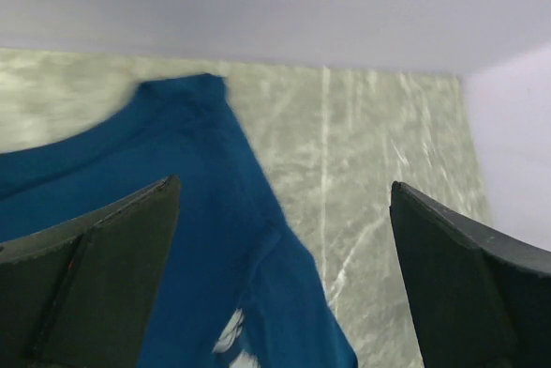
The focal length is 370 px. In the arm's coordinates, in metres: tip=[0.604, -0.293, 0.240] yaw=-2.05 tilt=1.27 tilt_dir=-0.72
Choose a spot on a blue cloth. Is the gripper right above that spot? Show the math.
Blue cloth: at (238, 264)
Spot straight below the gripper: (139, 225)
Error right in the picture ≈ 0.097 m
Error up in the picture ≈ -0.032 m
Picture right, in the arm's axes = (cos(yaw), sin(yaw)) = (cos(-2.05), sin(-2.05)) = (-0.461, -0.887)
Picture up, in the arm's axes = (-sin(yaw), cos(yaw)) = (0.887, -0.461)
Move = error right × picture right + error up × picture up = 0.097 × (-0.461, -0.887) + (-0.032) × (0.887, -0.461) = (-0.073, -0.071) m
Target = tip + move = (0.604, -0.293) + (-0.073, -0.071) = (0.531, -0.364) m
Length of the move = √((-0.073)² + (-0.071)²) = 0.102 m
Lined up (within 0.02 m)? 0.102 ≥ 0.02, so no
